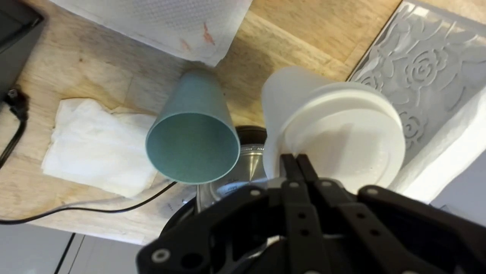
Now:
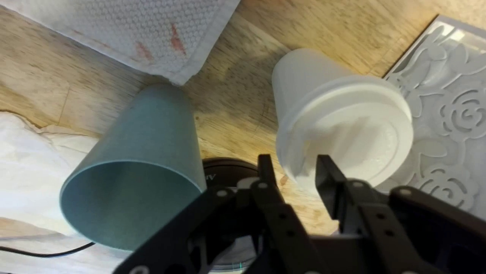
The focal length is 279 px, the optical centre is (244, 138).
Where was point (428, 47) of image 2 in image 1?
[398, 23]
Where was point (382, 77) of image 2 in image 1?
[366, 51]
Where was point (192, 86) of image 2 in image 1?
[220, 68]
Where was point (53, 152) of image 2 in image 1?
[120, 127]
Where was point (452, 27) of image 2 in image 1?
[414, 5]
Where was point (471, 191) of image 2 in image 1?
[422, 123]
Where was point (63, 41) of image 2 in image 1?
[128, 43]
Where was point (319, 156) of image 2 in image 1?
moved
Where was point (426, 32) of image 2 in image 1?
[397, 11]
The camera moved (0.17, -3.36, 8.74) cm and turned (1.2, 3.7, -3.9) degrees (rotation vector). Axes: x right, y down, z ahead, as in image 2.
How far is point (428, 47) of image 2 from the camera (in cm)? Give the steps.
Match in image 1: (398, 23)
Lens distortion: small
Without the rotation = (398, 23) rotated by (-1.2, -3.7, 3.9) degrees = (381, 43)
Shift in x = 381 − 428 = -47 px
Pixels from centre = 381 − 244 = 137 px
Depth = (focal length × move right − pixels from centre × move ahead) ÷ shift = (279 × 0.17 − 137 × 8.74) ÷ (-47) = (47.43 − 1197.38) ÷ (-47) = -1149.95 ÷ (-47) = 24.5 cm
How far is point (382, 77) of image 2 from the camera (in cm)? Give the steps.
Match in image 1: (366, 51)
Lens distortion: small
Without the rotation = (366, 51) rotated by (-1.2, -3.7, 3.9) degrees = (350, 67)
Shift in x = 350 − 382 = -32 px
Pixels from centre = 350 − 244 = 106 px
Depth = (focal length × move right − pixels from centre × move ahead) ÷ shift = (279 × 0.17 − 106 × 8.74) ÷ (-32) = (47.43 − 926.44) ÷ (-32) = -879.01 ÷ (-32) = 27.5 cm
